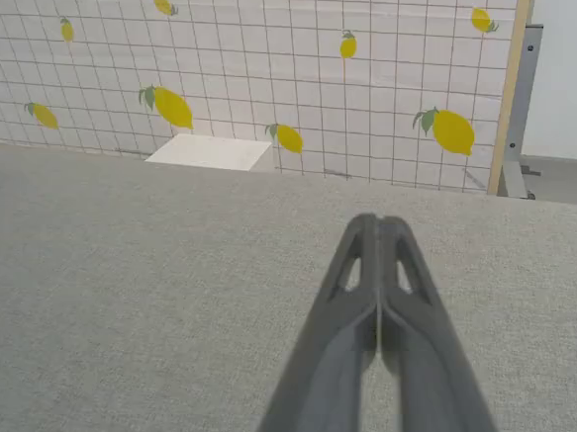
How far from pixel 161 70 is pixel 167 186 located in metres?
0.625

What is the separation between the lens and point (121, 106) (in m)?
1.112

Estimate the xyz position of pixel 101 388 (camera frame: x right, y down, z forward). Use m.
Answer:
(-0.100, 0.094, 0.289)

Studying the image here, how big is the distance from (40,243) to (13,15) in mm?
877

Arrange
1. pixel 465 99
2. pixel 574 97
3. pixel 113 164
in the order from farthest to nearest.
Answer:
pixel 574 97 > pixel 465 99 > pixel 113 164

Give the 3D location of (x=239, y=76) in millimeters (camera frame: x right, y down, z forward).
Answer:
(-94, -277, 973)

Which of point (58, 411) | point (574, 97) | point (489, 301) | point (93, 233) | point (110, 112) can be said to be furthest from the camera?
point (110, 112)

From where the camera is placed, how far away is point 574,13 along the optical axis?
2.777 feet

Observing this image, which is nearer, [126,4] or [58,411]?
[58,411]

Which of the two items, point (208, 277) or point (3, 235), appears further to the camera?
point (3, 235)

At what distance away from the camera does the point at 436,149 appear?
3.002 ft

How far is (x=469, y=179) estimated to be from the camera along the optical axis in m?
0.925

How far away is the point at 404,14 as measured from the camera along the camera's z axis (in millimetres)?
799

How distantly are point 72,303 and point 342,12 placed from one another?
26.85 inches

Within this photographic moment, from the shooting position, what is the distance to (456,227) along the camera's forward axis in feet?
1.269

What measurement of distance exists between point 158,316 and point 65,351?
0.054 meters

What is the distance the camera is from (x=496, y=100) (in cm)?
82.3

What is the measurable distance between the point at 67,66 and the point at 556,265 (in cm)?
106.9

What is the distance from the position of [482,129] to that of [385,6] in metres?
0.285

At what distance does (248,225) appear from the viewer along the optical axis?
0.406m

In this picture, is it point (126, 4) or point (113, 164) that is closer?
point (113, 164)

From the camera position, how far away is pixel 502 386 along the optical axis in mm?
260

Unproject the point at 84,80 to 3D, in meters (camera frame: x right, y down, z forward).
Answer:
(-0.432, -0.294, 1.102)
